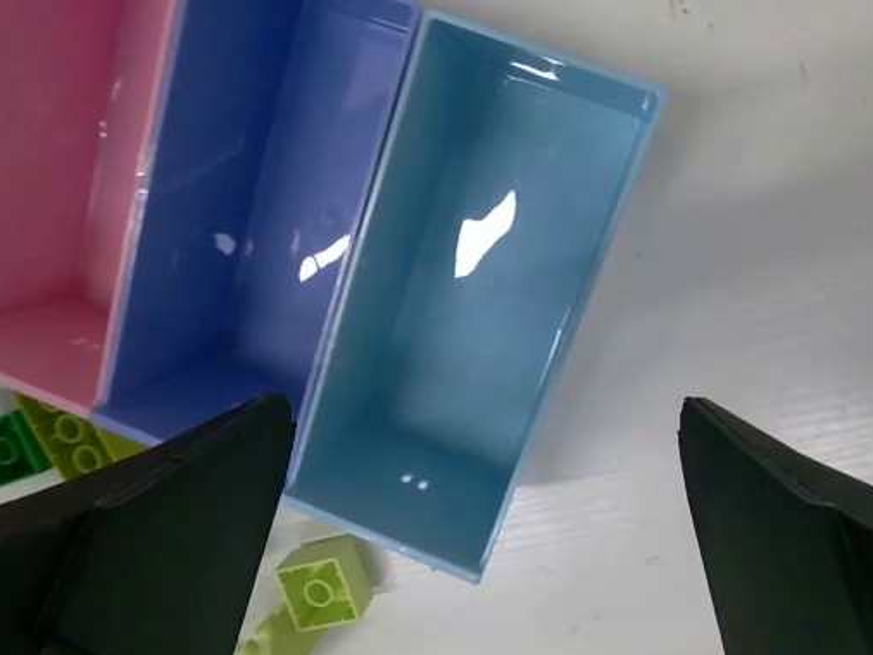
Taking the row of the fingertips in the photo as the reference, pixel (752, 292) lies above it.
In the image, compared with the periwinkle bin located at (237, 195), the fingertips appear lower.
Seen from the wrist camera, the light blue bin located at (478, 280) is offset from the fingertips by 0.3 in left.
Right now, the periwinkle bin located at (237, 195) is 6.9 in from the gripper tips.
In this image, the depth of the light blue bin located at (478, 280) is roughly 11.0 in.
